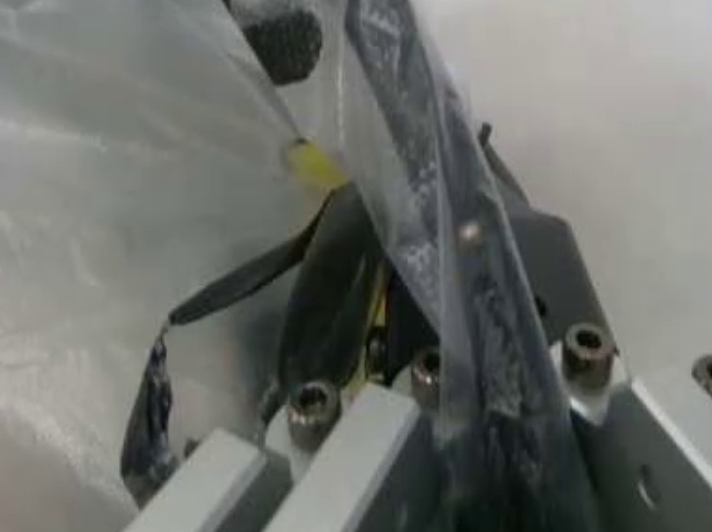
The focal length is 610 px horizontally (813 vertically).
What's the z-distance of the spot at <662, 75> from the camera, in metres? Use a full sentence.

From where the picture was taken, the spot at <662, 75> is about 0.356 metres away.

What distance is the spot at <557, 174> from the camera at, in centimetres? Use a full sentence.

Along the camera's viewing axis, the spot at <557, 174> is 40.6 centimetres out.

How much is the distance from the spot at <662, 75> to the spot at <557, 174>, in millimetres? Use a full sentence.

The spot at <662, 75> and the spot at <557, 174> are 82 millimetres apart.

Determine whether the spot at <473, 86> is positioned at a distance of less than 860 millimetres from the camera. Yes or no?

yes

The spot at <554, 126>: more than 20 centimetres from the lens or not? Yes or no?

yes

